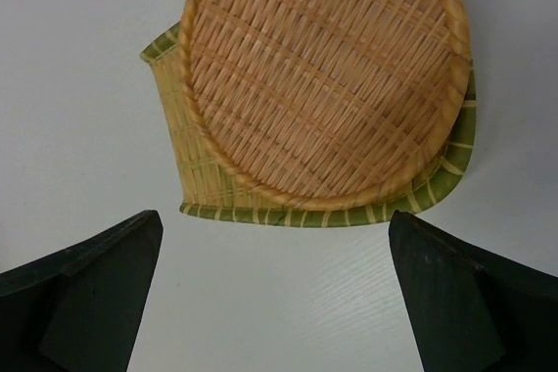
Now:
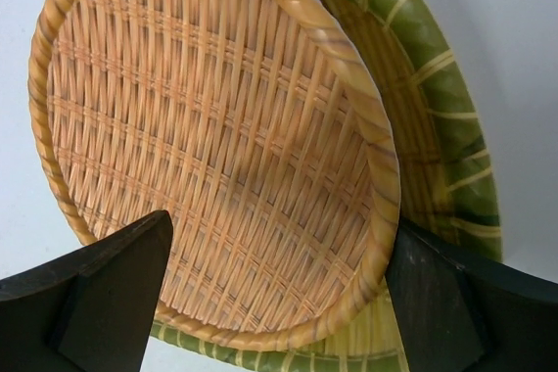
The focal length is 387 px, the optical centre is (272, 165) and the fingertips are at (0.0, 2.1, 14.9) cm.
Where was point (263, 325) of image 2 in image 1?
[334, 191]
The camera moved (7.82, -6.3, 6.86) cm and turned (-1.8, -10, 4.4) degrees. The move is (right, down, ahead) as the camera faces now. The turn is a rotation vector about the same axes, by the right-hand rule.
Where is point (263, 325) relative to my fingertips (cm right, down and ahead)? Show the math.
In image 1: (334, 191)
Lens distortion: small
Without the rotation = (334, 191) rotated by (1.8, 10, -4.4) degrees = (407, 172)
Shift in y = 172 - 325 = -153 px
Pixels from centre = 172 - 165 = 7 px
Depth = (focal length * move down - pixels from centre * move ahead) / shift = (387 * (-6.3) - 7 * 6.86) / (-153) = (-2438.1 - 48.02) / (-153) = -2486.12 / (-153) = 16.2 cm
Right of the camera = (x - centre x) * depth / focal length = (263 - 272) * 16.2 / 387 = -0.4 cm
Down from the camera = (y - centre y) * depth / focal length = (325 - 165) * 16.2 / 387 = 6.7 cm
Offset = (right, down, depth) - fingertips = (-0.4, 6.7, 16.2) - (0.0, 2.1, 14.9) = (-0.4, 4.6, 1.3) cm
Between the fingers? no
